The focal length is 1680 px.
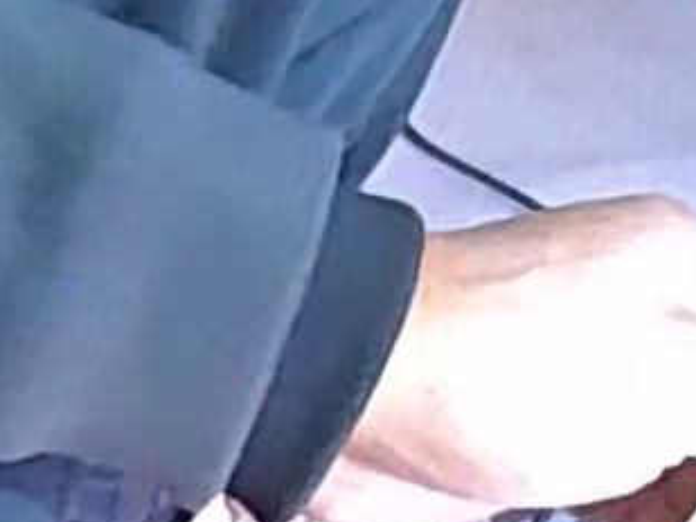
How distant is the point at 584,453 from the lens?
0.319 meters

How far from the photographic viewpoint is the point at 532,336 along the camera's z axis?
1.045 ft

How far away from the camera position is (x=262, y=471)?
323 mm

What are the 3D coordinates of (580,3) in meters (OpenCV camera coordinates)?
(0.115, -0.128, 0.825)

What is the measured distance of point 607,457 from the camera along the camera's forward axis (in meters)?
0.320

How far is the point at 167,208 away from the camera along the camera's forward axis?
0.306 meters

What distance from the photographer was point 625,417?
0.320 m

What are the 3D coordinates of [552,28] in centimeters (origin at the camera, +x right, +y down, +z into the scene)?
(10.1, -11.5, 82.3)

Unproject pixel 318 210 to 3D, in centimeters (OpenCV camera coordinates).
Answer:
(-0.5, -0.9, 31.2)

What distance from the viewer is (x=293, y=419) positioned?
0.319 metres

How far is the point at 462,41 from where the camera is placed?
83.5 centimetres

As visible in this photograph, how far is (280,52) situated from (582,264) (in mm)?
86

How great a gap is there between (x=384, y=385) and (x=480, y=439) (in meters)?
0.021

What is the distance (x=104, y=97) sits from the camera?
309 millimetres
